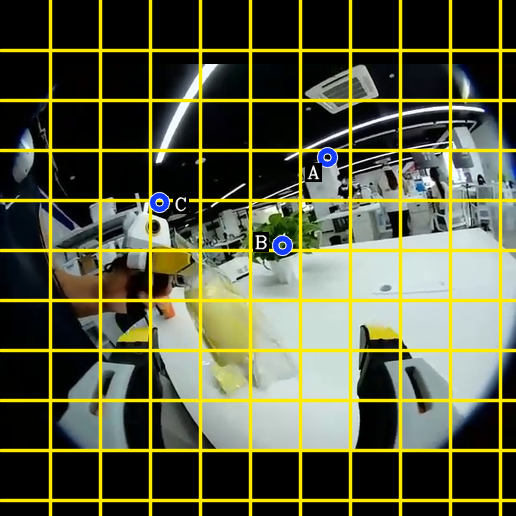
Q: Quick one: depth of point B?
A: Approx. 2.3 ft
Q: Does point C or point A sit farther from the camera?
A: Point A
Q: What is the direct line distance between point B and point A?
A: Approx. 19.4 ft
